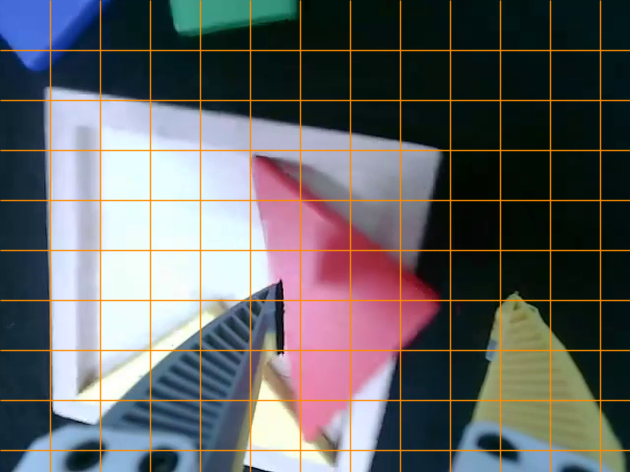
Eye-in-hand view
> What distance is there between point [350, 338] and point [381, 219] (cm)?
3.8
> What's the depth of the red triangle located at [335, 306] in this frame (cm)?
13.7
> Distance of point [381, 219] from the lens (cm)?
14.0
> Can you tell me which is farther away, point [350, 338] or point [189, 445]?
point [350, 338]
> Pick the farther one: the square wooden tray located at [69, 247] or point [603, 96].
square wooden tray located at [69, 247]
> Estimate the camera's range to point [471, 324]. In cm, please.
14.4
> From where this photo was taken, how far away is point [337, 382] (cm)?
14.2
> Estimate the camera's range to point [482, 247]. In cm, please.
13.7
